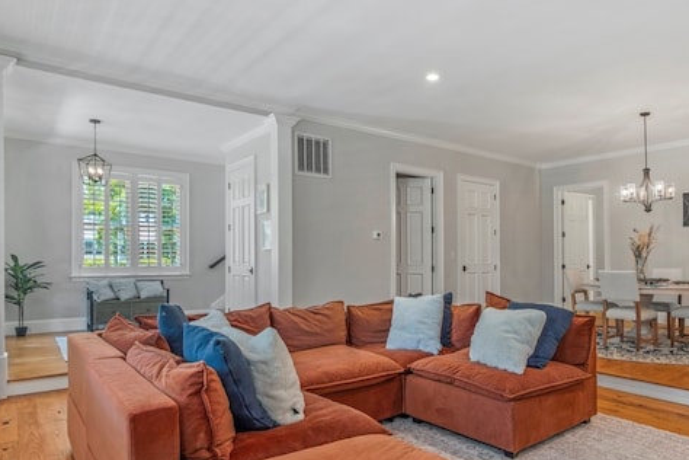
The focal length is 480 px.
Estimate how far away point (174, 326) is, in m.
2.486
